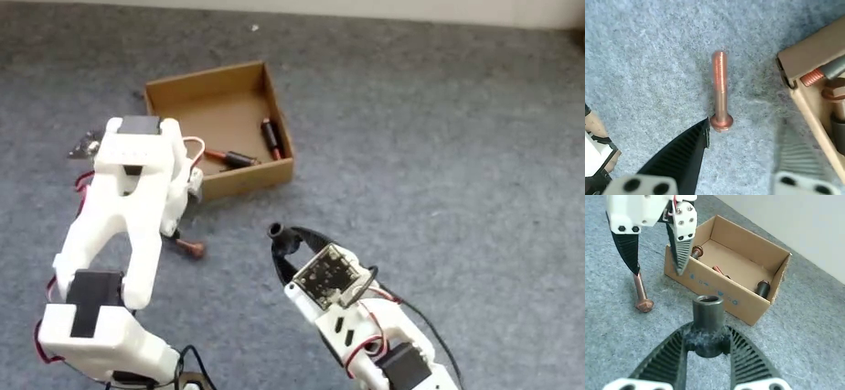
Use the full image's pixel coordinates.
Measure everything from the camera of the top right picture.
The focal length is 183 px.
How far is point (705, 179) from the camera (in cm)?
21.1
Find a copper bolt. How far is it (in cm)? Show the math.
Position in the image: (720, 87)
Endpoints: (721, 51), (721, 130)
Apparent size = 130 - 51 = 79 px
Real size ≈ 6.5 cm
Depth = focal length × real size / apparent size = 183 × 6.5 / 79 = 15.1 cm
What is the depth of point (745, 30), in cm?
13.2
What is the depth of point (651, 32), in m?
0.144
